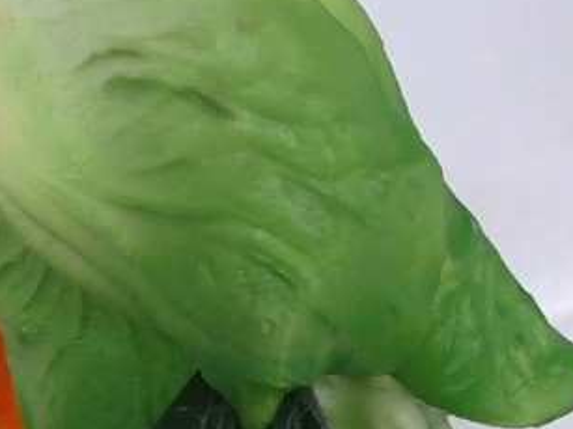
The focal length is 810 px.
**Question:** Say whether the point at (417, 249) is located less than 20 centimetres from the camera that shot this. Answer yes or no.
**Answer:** Yes.

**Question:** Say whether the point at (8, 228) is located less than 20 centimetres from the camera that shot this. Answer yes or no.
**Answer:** Yes.

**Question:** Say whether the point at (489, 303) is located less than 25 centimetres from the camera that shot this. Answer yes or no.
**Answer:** Yes.

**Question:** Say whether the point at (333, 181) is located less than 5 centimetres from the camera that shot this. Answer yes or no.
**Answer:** No.

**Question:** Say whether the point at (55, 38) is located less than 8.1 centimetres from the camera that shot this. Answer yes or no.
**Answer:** No.

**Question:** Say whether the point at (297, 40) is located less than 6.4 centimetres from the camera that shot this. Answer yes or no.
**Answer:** No.

